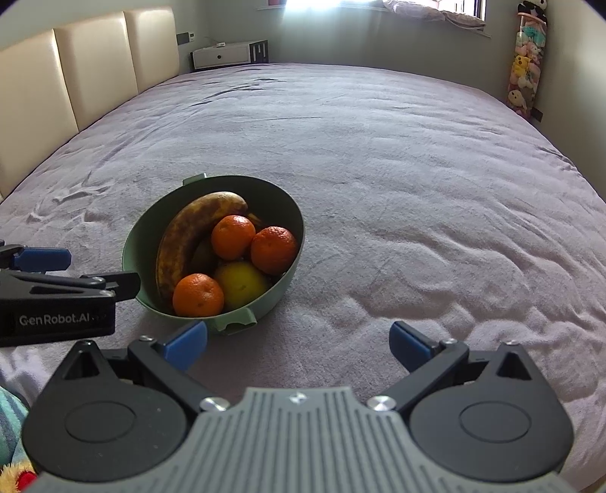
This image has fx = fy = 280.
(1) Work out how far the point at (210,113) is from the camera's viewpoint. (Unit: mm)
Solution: approximately 783mm
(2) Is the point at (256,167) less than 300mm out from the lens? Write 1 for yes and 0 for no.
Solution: 0
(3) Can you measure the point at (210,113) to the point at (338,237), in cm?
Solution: approximately 67.2cm
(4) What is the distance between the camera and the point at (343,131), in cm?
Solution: approximately 62.8cm
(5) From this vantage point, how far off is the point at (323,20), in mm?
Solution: approximately 1652mm
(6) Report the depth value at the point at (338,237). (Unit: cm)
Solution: approximately 37.5cm
